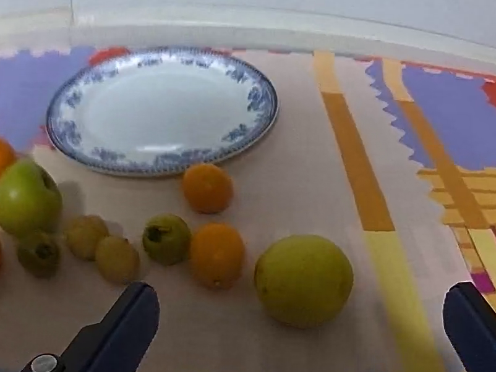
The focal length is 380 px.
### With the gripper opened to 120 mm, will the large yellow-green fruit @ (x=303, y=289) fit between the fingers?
Yes

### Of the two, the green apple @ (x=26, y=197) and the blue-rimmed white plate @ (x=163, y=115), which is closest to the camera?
The green apple

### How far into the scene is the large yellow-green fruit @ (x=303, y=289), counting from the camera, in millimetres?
About 172 mm

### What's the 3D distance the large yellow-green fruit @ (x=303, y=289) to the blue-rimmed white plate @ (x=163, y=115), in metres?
About 0.22 m

